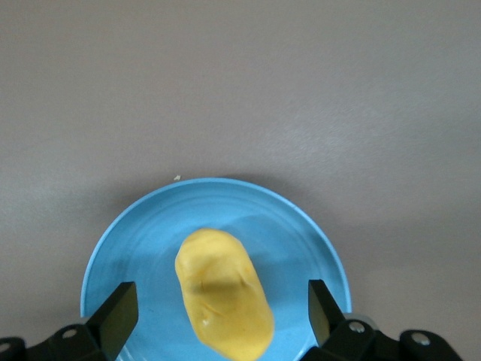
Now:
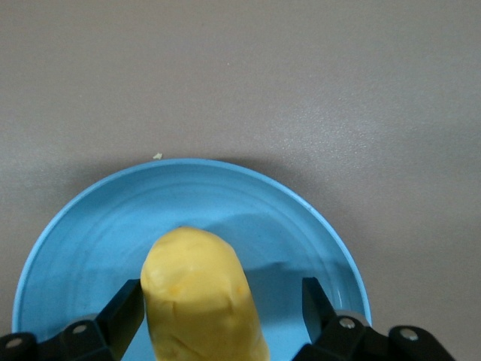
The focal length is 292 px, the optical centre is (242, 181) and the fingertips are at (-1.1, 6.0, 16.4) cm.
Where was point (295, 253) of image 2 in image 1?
[288, 242]
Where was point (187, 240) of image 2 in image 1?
[207, 237]
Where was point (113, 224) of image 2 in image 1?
[147, 232]
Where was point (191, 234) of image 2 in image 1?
[209, 233]
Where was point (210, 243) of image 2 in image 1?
[224, 238]
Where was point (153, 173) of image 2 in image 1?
[175, 191]
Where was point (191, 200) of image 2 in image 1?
[206, 209]
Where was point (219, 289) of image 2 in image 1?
[232, 270]
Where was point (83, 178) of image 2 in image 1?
[121, 199]
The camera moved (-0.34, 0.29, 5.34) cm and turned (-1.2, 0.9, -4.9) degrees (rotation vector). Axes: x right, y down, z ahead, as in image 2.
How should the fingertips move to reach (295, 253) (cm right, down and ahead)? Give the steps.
Match in image 1: (288, 242)
Lens distortion: small
Without the rotation = (288, 242) rotated by (1.2, -0.9, 4.9) degrees = (278, 239)
Shift in x = 278 − 295 = -17 px
Pixels from centre = 278 − 242 = 36 px
Depth = (focal length × move right − pixels from centre × move ahead) / shift = (292 × (-0.34) − 36 × 5.34) / (-17) = (-99.28 − 192.24) / (-17) = -291.52 / (-17) = 17.1 cm
Right of the camera = (x − centre x) × depth / focal length = (295 − 242) × 17.1 / 292 = 3.1 cm
Down from the camera = (y − centre y) × depth / focal length = (253 − 181) × 17.1 / 292 = 4.2 cm
Offset = (right, down, depth) − fingertips = (3.1, 4.2, 17.1) − (-1.1, 6.0, 16.4) = (4.2, -1.8, 0.7) cm
Would the fingertips close on that exact spot? maybe
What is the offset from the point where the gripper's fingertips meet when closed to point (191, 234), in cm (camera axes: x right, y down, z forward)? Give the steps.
Match in image 1: (209, 233)
Lens distortion: small
Without the rotation = (209, 233) rotated by (1.2, -0.9, 4.9) degrees = (200, 224)
Shift in y = 224 − 234 = -10 px
Pixels from centre = 224 − 181 = 43 px
Depth = (focal length × move down − pixels from centre × move ahead) / shift = (292 × 0.29 − 43 × 5.34) / (-10) = (84.68 − 229.62) / (-10) = -144.94 / (-10) = 14.5 cm
Right of the camera = (x − centre x) × depth / focal length = (191 − 242) × 14.5 / 292 = -2.5 cm
Down from the camera = (y − centre y) × depth / focal length = (234 − 181) × 14.5 / 292 = 2.6 cm
Offset = (right, down, depth) − fingertips = (-2.5, 2.6, 14.5) − (-1.1, 6.0, 16.4) = (-1.4, -3.4, -1.9) cm
Would the fingertips close on that exact spot? no
